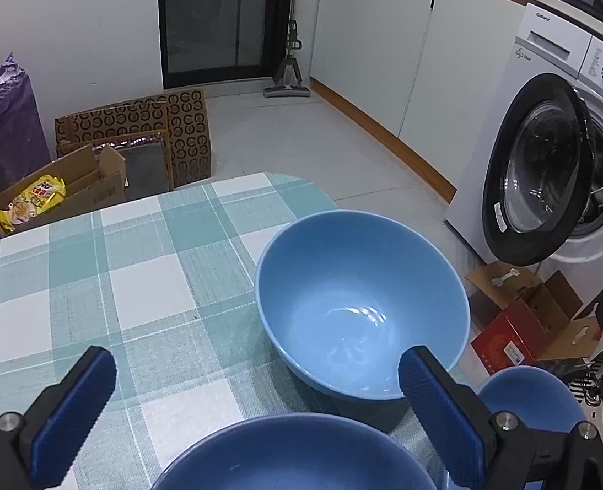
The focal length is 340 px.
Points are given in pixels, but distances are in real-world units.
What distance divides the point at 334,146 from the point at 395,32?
59.3 cm

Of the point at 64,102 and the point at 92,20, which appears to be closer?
the point at 92,20

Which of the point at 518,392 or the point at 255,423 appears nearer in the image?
the point at 255,423

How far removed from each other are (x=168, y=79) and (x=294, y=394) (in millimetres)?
1709

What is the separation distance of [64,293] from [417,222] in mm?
1111

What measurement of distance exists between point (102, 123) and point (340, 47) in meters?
1.239

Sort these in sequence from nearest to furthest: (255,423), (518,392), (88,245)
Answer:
(255,423)
(518,392)
(88,245)

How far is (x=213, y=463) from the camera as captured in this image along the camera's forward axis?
15.7 centimetres

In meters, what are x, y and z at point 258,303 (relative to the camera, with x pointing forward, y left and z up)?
(0.217, 0.028, -0.038)

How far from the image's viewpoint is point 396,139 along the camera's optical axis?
142.4cm

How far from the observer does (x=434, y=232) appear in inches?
45.11

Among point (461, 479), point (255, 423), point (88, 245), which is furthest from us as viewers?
point (88, 245)

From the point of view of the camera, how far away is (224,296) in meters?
0.320

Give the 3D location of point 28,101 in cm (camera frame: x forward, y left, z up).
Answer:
(58.9, 67.5, 37.6)

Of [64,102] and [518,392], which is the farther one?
[64,102]

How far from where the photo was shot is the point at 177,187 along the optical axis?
1091 millimetres

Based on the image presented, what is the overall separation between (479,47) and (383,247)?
1.042 meters

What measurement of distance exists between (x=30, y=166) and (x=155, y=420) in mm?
811

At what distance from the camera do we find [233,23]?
1.449 meters

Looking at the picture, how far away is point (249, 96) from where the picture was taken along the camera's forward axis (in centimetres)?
172.6

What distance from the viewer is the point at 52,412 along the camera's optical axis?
0.058 m

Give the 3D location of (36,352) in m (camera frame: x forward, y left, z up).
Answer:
(0.234, 0.246, -0.103)

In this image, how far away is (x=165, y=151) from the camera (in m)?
0.953
